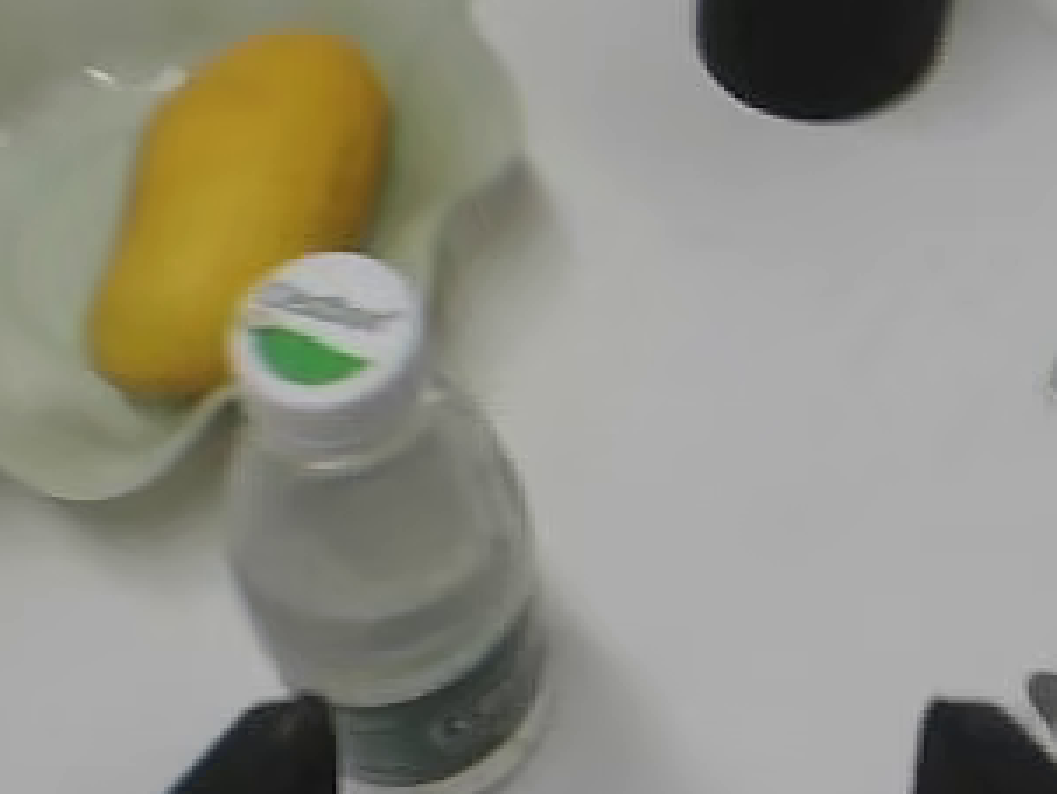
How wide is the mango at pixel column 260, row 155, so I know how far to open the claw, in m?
0.057
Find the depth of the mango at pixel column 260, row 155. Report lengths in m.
0.450
